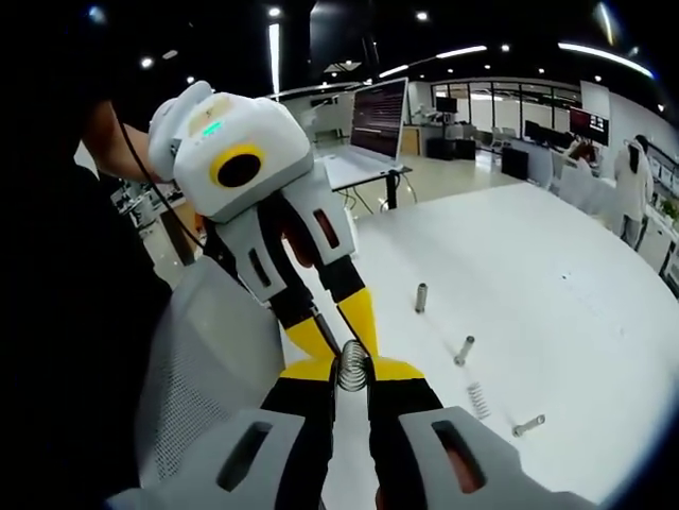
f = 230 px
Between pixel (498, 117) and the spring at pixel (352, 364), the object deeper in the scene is pixel (498, 117).
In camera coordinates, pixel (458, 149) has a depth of 4.0 m.
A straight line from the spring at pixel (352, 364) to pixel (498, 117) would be 6.1 m long.
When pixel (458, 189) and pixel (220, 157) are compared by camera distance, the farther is pixel (458, 189).
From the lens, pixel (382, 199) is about 2.7 m away.
